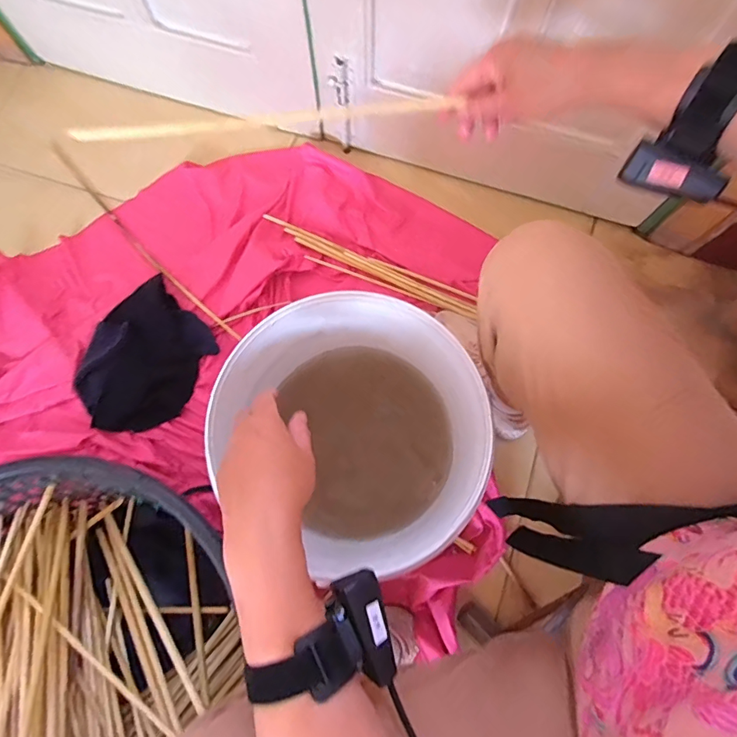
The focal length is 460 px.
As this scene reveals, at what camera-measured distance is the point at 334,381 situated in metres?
0.703

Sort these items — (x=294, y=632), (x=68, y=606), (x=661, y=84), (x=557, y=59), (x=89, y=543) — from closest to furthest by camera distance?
(x=294, y=632)
(x=661, y=84)
(x=557, y=59)
(x=68, y=606)
(x=89, y=543)

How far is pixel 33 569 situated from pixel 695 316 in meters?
1.087

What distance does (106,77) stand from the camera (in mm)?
906

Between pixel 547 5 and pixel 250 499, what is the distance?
0.636 meters

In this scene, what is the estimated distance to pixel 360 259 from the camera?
0.825 meters

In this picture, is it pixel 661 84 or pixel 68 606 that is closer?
pixel 661 84

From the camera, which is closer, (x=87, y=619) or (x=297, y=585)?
(x=297, y=585)

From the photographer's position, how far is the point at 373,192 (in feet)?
2.809

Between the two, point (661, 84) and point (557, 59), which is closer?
point (661, 84)

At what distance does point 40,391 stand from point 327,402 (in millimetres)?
504

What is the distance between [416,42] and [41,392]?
812mm

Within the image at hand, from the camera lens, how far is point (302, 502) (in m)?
0.324

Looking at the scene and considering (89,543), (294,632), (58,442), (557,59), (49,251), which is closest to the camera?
(294,632)

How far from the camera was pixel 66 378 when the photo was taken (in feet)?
2.588

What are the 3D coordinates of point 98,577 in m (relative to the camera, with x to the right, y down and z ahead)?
(-0.388, 0.300, 0.660)

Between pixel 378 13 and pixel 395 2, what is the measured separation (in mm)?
30

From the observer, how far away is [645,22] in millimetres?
525

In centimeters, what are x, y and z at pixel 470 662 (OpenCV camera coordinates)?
(8.8, 25.5, 39.8)

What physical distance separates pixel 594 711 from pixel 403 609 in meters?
0.417

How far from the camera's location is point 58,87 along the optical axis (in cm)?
92.7

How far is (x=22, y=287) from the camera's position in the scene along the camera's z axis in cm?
80.8

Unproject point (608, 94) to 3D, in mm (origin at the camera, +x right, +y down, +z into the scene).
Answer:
(182, -209, 349)
